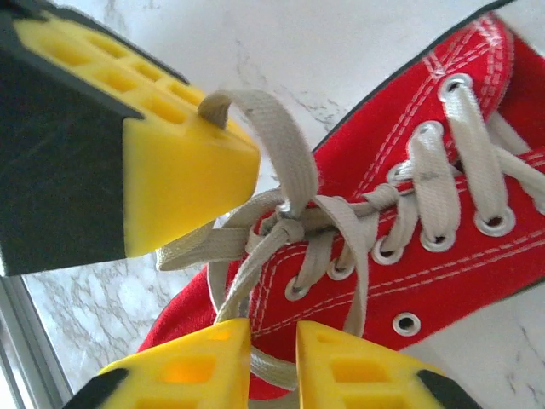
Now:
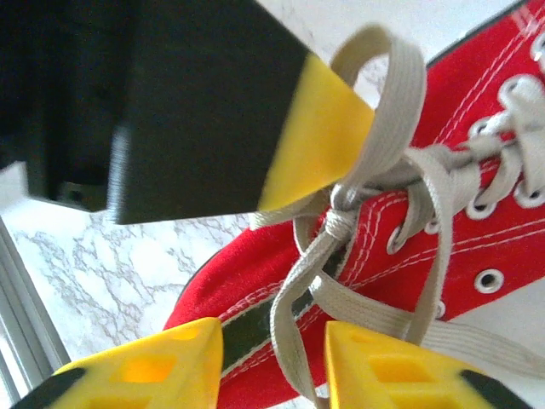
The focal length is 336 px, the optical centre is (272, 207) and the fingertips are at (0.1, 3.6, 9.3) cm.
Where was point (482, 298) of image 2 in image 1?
[403, 341]
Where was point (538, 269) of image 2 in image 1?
[451, 312]
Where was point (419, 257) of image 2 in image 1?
[333, 302]
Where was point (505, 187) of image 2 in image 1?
[403, 236]
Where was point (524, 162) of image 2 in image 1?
[419, 211]
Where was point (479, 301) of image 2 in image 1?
[401, 343]
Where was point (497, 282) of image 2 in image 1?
[414, 325]
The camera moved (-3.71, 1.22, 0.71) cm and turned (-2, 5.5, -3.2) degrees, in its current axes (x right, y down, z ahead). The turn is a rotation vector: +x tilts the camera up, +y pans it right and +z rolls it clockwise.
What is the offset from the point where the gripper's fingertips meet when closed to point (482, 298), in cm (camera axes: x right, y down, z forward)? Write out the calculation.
Same point in image 1: (403, 341)
Lens distortion: small
Without the rotation = (403, 341) rotated by (2, -5.5, 3.2) degrees = (359, 330)
Shift in x = 359 - 482 = -123 px
Pixels from centre = 359 - 272 = 87 px
Depth = (focal length × move right - pixels from centre × move ahead) / shift = (336 × (-3.71) - 87 × 0.71) / (-123) = (-1246.56 - 61.77) / (-123) = -1308.33 / (-123) = 10.6 cm
Right of the camera = (x - centre x) × depth / focal length = (482 - 272) × 10.6 / 336 = 6.6 cm
Down from the camera = (y - centre y) × depth / focal length = (298 - 207) × 10.6 / 336 = 2.9 cm
Offset = (right, down, depth) - fingertips = (6.6, 2.9, 10.6) - (0.1, 3.6, 9.3) = (6.5, -0.7, 1.3) cm
Between the fingers? no
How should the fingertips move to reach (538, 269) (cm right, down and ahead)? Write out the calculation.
Same point in image 1: (451, 312)
Lens distortion: small
Without the rotation = (451, 312) rotated by (2, -5.5, 3.2) degrees = (405, 303)
Shift in x = 405 - 538 = -133 px
Pixels from centre = 405 - 272 = 133 px
Depth = (focal length × move right - pixels from centre × move ahead) / shift = (336 × (-3.71) - 133 × 0.71) / (-133) = (-1246.56 - 94.43) / (-133) = -1340.99 / (-133) = 10.1 cm
Right of the camera = (x - centre x) × depth / focal length = (538 - 272) × 10.1 / 336 = 8.0 cm
Down from the camera = (y - centre y) × depth / focal length = (269 - 207) × 10.1 / 336 = 1.9 cm
Offset = (right, down, depth) - fingertips = (8.0, 1.9, 10.1) - (0.1, 3.6, 9.3) = (7.9, -1.7, 0.8) cm
Between the fingers? no
